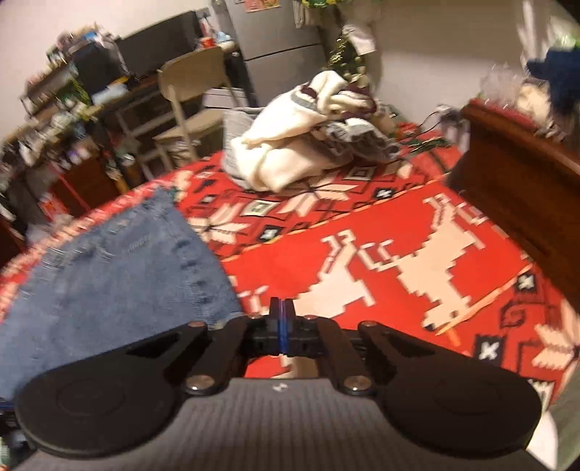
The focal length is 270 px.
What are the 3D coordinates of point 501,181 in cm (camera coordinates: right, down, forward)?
(49.8, -12.9, 44.1)

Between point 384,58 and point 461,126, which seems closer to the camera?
point 461,126

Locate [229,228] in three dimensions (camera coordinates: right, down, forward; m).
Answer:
(-0.056, -0.012, 0.297)

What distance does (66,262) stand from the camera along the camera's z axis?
32.8 centimetres

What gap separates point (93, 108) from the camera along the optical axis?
1.175 metres

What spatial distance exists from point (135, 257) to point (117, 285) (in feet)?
0.142

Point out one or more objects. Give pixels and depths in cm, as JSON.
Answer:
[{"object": "shorts", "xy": [120, 275], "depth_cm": 26.9}, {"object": "chair", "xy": [189, 94], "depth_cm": 94.0}]

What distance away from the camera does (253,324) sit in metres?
0.097

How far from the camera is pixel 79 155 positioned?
1.428m

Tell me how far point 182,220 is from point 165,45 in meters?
1.923

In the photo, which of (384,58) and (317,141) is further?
(384,58)

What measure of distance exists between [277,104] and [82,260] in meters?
0.350

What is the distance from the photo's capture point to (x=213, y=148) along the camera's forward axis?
148.8 centimetres

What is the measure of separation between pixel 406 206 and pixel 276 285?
5.80 inches

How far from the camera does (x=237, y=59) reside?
4.338 ft

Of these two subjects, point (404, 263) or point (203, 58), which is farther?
point (203, 58)

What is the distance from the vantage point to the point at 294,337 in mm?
92

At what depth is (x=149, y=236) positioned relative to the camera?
0.310 metres
